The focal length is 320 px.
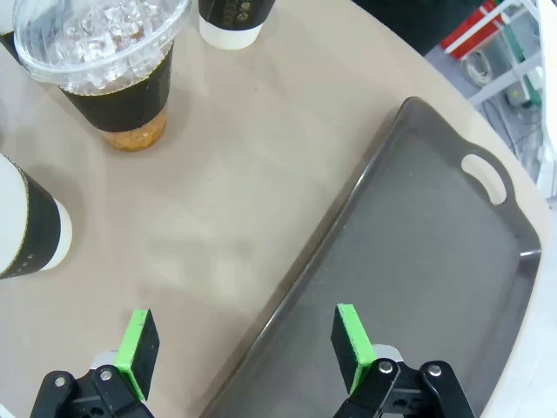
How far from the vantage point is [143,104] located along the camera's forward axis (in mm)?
165

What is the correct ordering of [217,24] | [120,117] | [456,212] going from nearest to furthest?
[120,117]
[217,24]
[456,212]

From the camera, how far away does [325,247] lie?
0.251m

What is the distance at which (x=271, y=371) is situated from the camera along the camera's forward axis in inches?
9.37

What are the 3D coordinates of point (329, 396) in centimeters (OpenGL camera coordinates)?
(4.5, -15.9, -24.7)

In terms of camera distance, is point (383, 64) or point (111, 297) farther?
point (383, 64)

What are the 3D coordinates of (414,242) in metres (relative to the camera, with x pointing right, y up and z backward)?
(0.134, -0.025, -0.293)

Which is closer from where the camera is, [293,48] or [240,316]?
[240,316]

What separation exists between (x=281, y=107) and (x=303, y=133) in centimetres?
3.2

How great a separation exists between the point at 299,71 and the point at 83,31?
23.1 cm

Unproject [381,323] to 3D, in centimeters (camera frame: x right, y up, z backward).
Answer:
(9.5, -9.8, -27.0)

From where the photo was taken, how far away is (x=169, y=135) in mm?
249

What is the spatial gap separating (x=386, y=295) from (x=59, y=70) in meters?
0.292

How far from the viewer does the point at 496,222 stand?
33.5cm

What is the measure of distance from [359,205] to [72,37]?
9.95 inches

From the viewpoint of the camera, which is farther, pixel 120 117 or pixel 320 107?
pixel 320 107

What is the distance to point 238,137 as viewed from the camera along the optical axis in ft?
0.867

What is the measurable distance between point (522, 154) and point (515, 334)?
7.446 feet

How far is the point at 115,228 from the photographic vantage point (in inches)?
8.93

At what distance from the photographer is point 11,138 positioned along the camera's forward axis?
208mm

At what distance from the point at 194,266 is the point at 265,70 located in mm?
193

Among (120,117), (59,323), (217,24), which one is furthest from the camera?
(217,24)

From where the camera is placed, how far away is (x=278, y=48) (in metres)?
0.290
